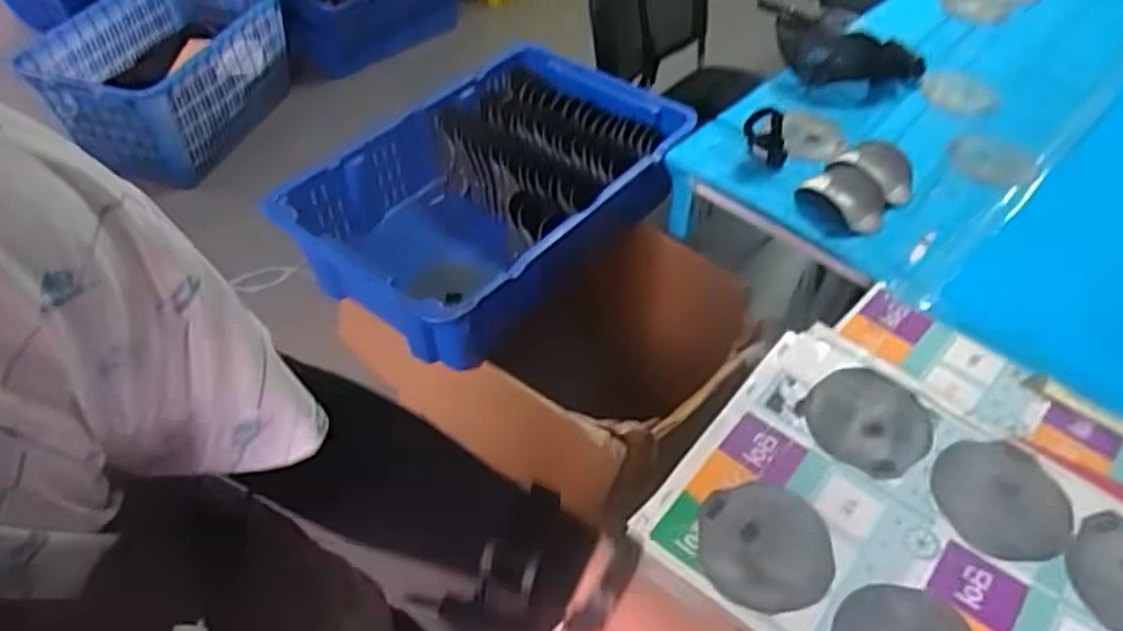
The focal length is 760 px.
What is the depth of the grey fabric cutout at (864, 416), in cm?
94.0
